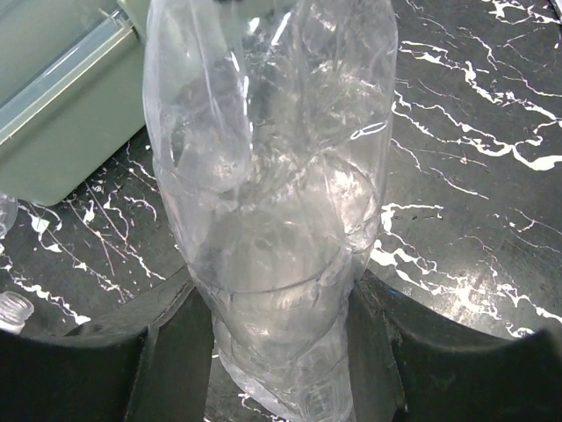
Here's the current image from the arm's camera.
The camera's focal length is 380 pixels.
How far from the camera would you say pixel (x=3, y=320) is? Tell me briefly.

Close to 285 mm.

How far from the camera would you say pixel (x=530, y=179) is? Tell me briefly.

Close to 316 mm.

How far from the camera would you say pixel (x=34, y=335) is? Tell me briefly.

Close to 321 mm.

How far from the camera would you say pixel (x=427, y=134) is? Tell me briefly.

Close to 339 mm.

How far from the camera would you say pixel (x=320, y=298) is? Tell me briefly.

Close to 88 mm.

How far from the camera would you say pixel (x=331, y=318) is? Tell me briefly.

Close to 94 mm.

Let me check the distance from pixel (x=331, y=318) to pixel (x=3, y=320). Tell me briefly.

Estimated: 297 mm.

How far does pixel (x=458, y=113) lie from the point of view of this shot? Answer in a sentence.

That's 342 mm.

